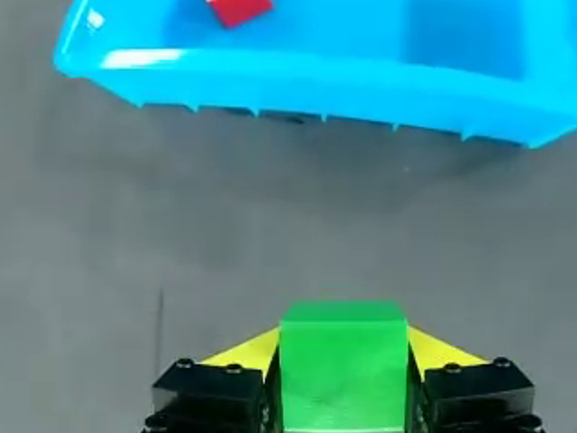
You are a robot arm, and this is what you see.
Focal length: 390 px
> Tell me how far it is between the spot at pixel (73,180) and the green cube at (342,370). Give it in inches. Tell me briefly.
Close to 7.8 inches.
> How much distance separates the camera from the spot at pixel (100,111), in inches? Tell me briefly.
8.3 inches, roughly.
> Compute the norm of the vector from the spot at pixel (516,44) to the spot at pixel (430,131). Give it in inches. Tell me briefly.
Around 2.9 inches, point to point.
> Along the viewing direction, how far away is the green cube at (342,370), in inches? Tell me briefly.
Maybe 3.9 inches.
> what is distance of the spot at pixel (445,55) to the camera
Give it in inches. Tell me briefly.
Roughly 6.8 inches from the viewpoint.
